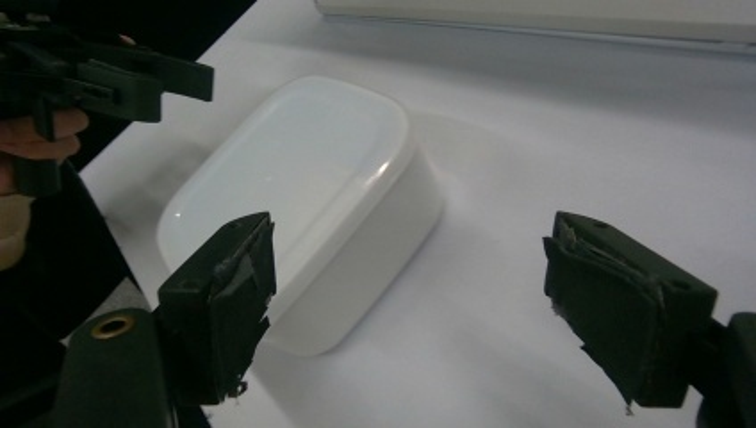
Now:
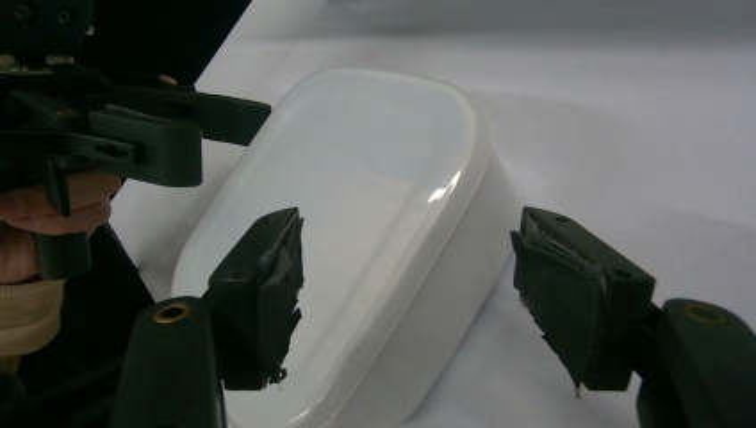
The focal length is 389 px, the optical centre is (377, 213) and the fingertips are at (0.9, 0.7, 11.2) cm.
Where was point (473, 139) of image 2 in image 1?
[402, 142]
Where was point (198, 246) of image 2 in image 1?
[180, 207]
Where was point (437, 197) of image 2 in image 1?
[367, 182]
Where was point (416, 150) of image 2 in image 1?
[361, 145]
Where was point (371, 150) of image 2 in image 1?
[331, 140]
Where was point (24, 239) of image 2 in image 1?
[5, 162]
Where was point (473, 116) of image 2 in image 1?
[406, 126]
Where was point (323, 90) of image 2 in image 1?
[304, 91]
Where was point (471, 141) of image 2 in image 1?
[401, 144]
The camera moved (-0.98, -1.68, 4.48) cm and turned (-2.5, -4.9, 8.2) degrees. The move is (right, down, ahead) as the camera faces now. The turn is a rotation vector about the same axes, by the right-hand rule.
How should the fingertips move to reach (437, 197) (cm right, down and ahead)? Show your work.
Same point in image 1: (367, 182)
Lens distortion: small
Corrected for the turn = (367, 182) rotated by (2.5, 4.9, -8.2) degrees = (395, 164)
Parallax in x = 395 - 437 = -42 px
Pixels from centre = 395 - 377 = 18 px
Depth = (focal length * move right - pixels from centre * move ahead) / parallax = (389 * (-0.98) - 18 * 4.48) / (-42) = (-381.22 - 80.64) / (-42) = -461.86 / (-42) = 11.0 cm
Right of the camera = (x - centre x) * depth / focal length = (437 - 377) * 11.0 / 389 = 1.7 cm
Down from the camera = (y - centre y) * depth / focal length = (197 - 213) * 11.0 / 389 = -0.5 cm
From the fingertips = (right, down, depth) - fingertips = (1.7, -0.5, 11.0) - (0.9, 0.7, 11.2) = (0.8, -1.2, -0.2) cm
If I closed now, would that point be between the fingertips? maybe
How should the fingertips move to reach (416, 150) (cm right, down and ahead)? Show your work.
Same point in image 1: (361, 145)
Lens distortion: small
Corrected for the turn = (361, 145) rotated by (2.5, 4.9, -8.2) degrees = (383, 128)
Parallax in x = 383 - 416 = -33 px
Pixels from centre = 383 - 377 = 6 px
Depth = (focal length * move right - pixels from centre * move ahead) / parallax = (389 * (-0.98) - 6 * 4.48) / (-33) = (-381.22 - 26.88) / (-33) = -408.1 / (-33) = 12.4 cm
Right of the camera = (x - centre x) * depth / focal length = (416 - 377) * 12.4 / 389 = 1.2 cm
Down from the camera = (y - centre y) * depth / focal length = (150 - 213) * 12.4 / 389 = -2.0 cm
From the fingertips = (right, down, depth) - fingertips = (1.2, -2.0, 12.4) - (0.9, 0.7, 11.2) = (0.3, -2.7, 1.2) cm
If I closed now, would that point be between the fingertips? no
